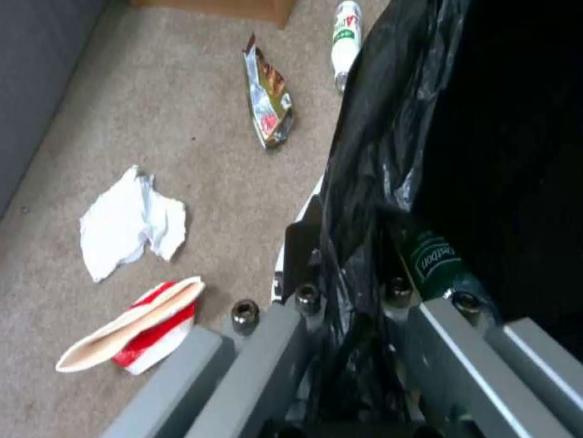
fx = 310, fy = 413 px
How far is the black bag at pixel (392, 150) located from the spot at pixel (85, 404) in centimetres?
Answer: 42.1 cm
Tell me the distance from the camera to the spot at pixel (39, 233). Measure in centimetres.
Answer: 48.9 cm
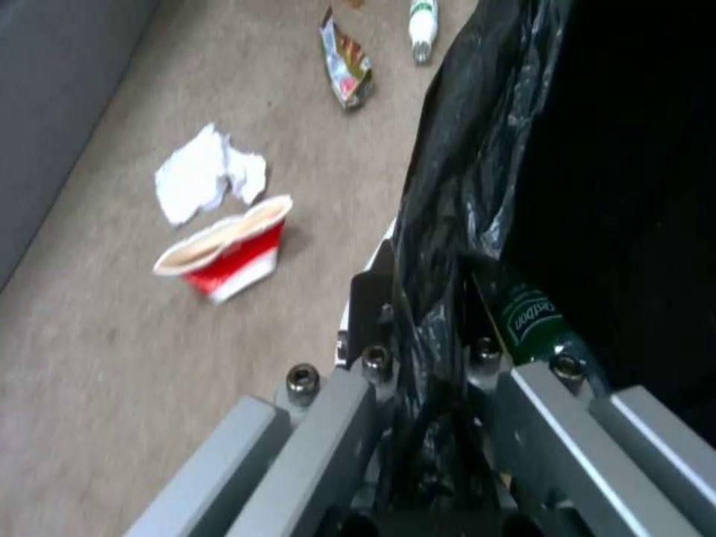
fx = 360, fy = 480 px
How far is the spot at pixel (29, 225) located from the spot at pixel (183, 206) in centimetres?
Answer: 23.7 cm
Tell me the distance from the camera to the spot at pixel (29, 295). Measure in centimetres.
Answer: 49.4 cm
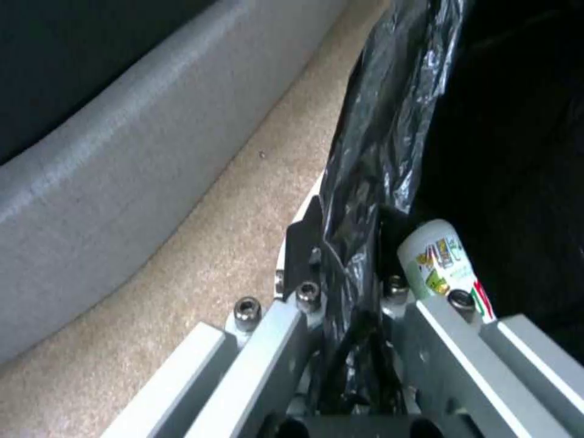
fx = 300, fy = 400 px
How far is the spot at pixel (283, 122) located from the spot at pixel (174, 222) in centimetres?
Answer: 22.2 cm
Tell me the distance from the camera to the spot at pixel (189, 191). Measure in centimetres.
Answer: 44.4 cm
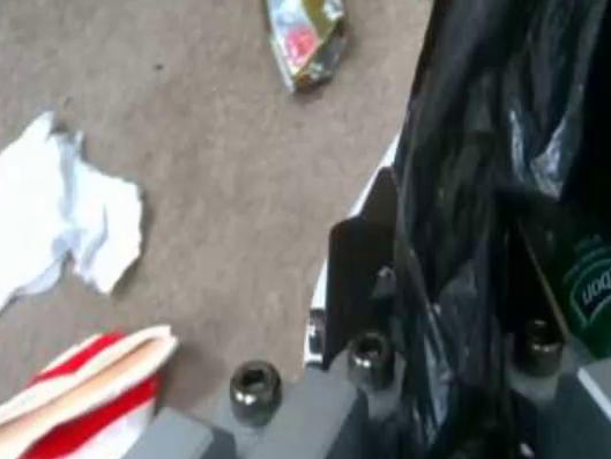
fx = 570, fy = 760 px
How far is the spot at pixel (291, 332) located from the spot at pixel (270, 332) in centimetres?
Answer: 1.5 cm
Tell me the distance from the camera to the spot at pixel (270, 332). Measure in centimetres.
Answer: 40.4 cm
